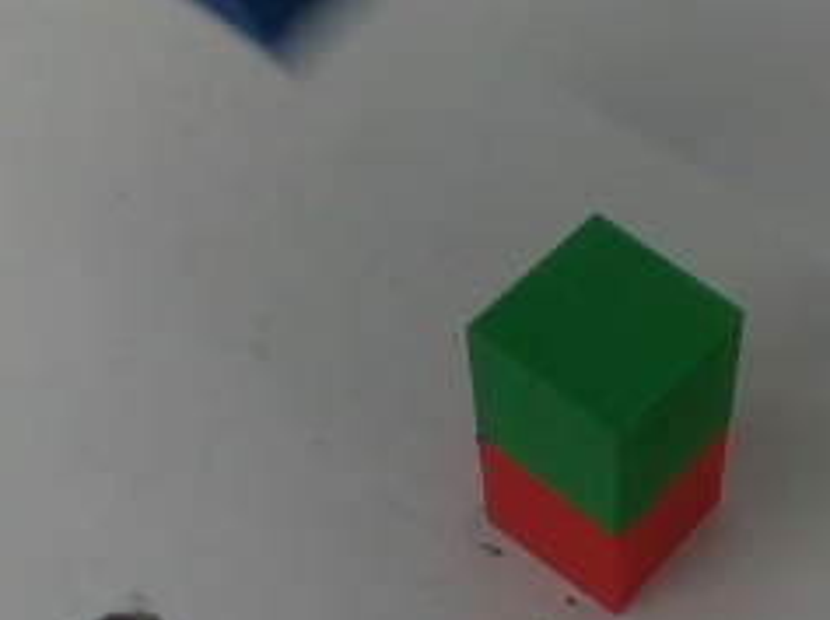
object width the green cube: 2.6 inches
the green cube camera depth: 15.2 inches
